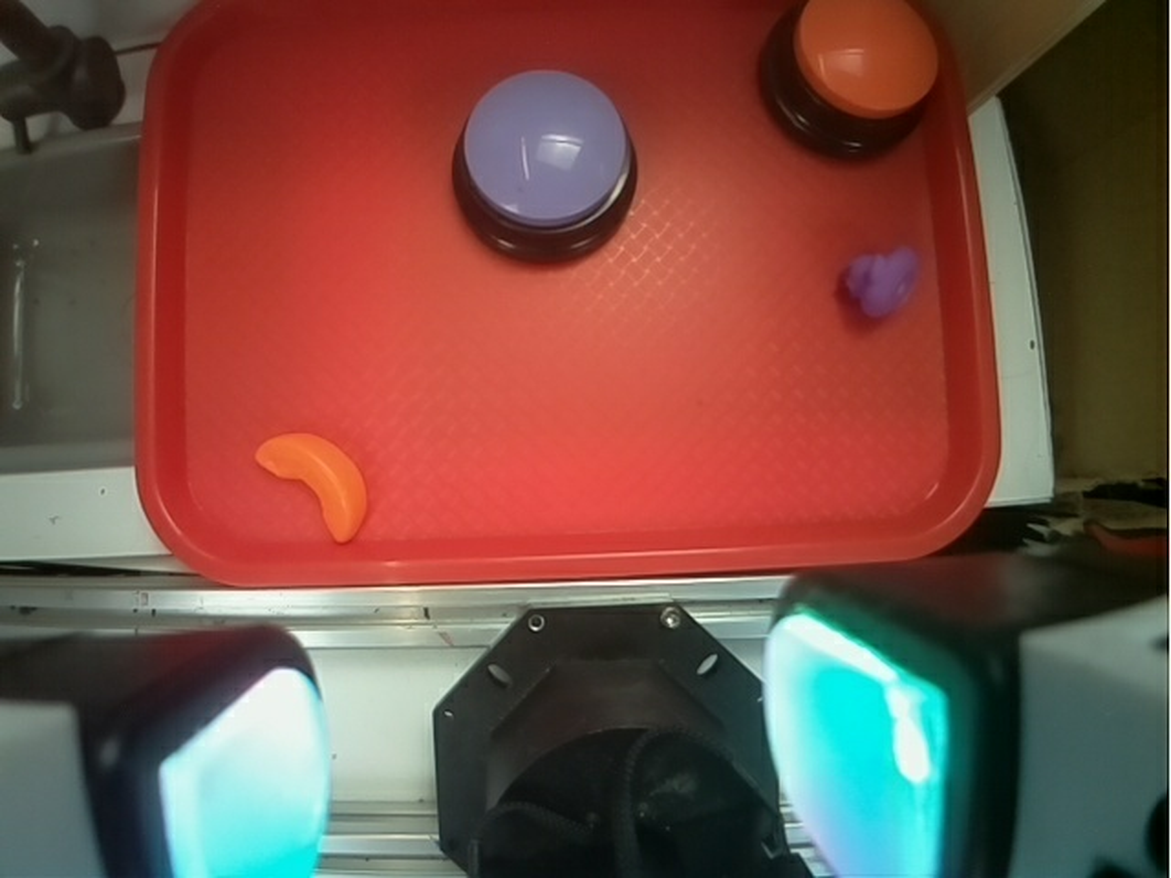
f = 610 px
- Compared to 2 centimetres, is the purple toy wider? (yes/no)
- yes
- how far away is the purple toy from the camera in this shot
[cm] No need to be exact. Write numbers in words.
- twenty-nine centimetres
- Quick one: depth of the purple button at (x=542, y=147)? [cm] No need to be exact. Write numbers in words.
- twenty-seven centimetres
- please estimate depth for the orange button at (x=862, y=52)
[cm] No need to be exact. Write numbers in words.
- twenty-eight centimetres
